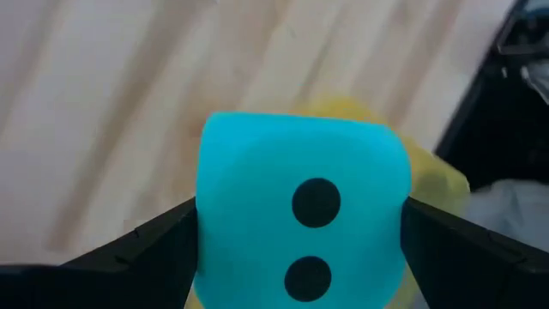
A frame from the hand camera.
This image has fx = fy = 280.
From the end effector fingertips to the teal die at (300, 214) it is 0.7 inches.
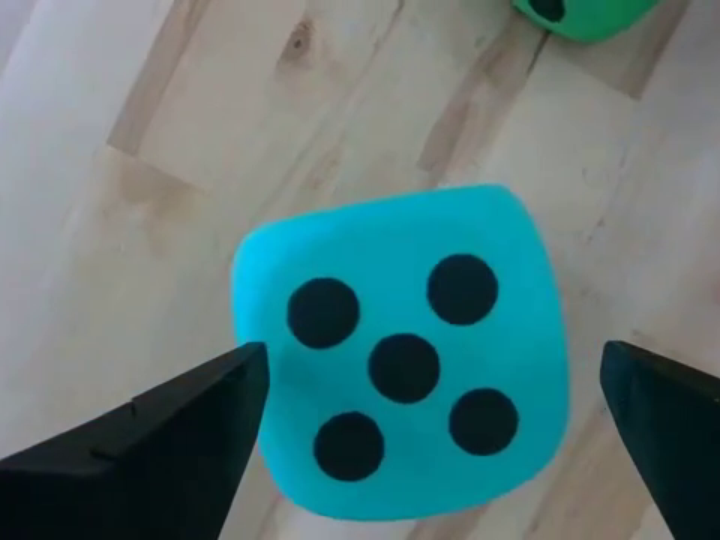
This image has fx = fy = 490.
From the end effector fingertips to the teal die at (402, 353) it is 0.3 inches.
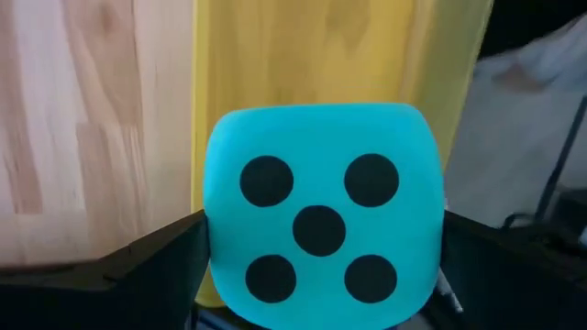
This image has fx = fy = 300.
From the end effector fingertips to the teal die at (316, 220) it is 0.7 inches.
